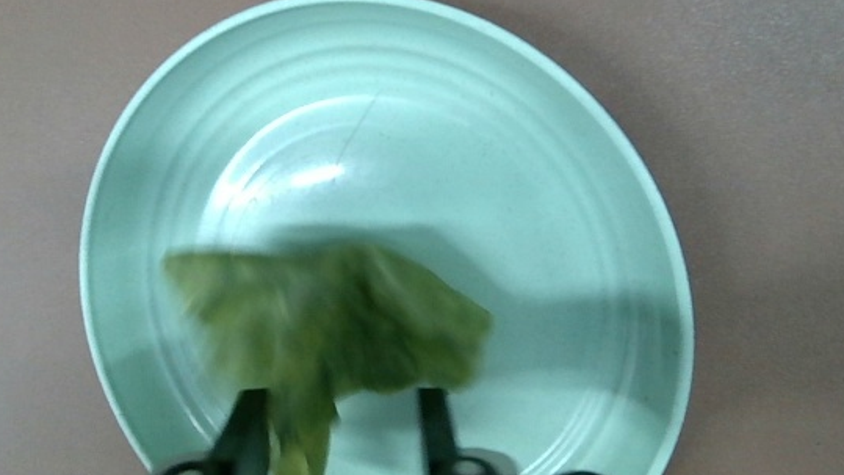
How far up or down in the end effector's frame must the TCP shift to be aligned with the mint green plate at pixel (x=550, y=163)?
6.8 centimetres up.
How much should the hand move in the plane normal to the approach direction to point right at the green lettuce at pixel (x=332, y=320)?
0.4 centimetres left, 2.1 centimetres up.
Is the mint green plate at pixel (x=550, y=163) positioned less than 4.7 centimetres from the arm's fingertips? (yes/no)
No.
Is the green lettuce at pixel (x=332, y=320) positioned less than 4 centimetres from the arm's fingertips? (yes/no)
Yes.
